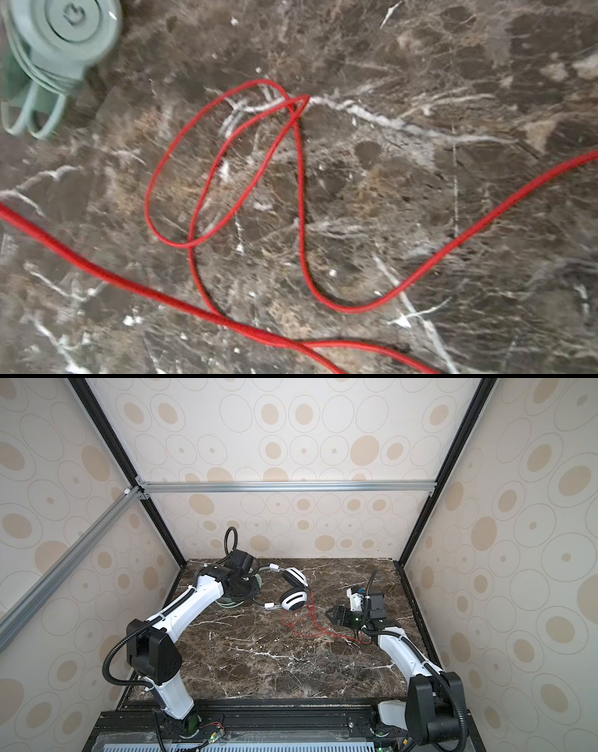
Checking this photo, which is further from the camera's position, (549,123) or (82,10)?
(82,10)

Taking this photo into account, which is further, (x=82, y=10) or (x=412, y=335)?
(x=82, y=10)

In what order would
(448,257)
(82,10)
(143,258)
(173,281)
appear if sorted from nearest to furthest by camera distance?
(448,257), (173,281), (143,258), (82,10)

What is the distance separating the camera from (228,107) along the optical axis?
30.8cm

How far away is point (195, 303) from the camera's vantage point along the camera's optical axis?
286 millimetres

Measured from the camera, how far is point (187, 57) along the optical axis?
1.142 ft

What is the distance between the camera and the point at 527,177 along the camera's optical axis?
0.196 m

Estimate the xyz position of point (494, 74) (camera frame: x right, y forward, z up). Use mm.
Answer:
(100, 213, 55)

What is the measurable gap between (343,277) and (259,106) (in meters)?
0.134

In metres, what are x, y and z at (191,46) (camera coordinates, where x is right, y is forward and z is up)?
(-0.099, 0.347, 0.119)

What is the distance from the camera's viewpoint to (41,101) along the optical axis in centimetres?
39.8

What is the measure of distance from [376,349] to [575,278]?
0.308ft

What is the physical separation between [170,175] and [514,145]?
0.251m

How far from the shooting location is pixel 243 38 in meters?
0.315

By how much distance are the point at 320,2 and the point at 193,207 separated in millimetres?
172

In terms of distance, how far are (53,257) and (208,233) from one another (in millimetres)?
235

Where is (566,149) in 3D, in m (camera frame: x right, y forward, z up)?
(0.121, 0.191, 0.016)

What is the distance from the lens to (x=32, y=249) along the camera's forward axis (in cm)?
42.8

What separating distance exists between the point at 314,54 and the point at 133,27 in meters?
0.241

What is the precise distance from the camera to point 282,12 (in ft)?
0.979

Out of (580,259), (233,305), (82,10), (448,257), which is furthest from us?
(82,10)

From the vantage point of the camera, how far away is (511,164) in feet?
0.658

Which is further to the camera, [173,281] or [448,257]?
[173,281]
